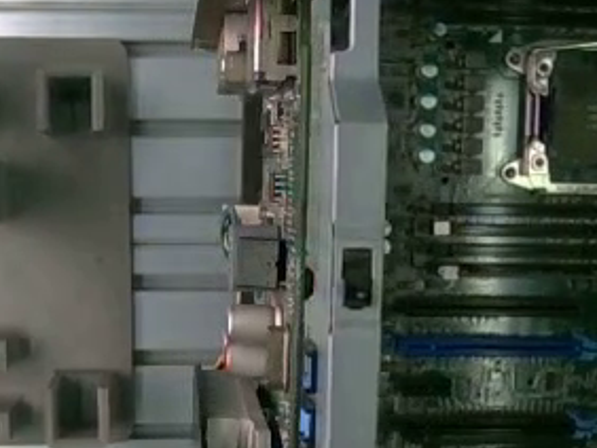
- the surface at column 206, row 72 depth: 43cm
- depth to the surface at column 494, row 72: 43cm
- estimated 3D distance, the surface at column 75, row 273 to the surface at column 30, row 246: 3cm
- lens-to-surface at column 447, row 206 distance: 43cm
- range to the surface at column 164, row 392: 43cm
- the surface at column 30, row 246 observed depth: 41cm
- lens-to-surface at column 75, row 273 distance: 42cm
